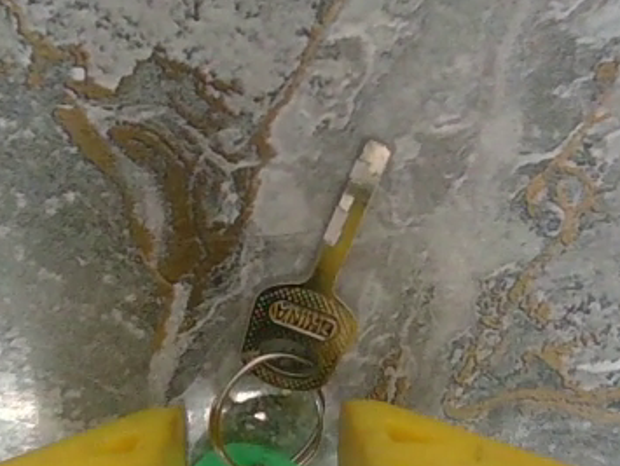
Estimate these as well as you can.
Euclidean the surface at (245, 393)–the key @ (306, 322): 0.6 in.
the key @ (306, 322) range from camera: 3.6 in.
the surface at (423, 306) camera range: 3.8 in.
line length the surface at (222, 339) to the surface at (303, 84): 1.4 in.
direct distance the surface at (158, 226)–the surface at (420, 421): 1.6 in.
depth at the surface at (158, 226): 3.4 in.
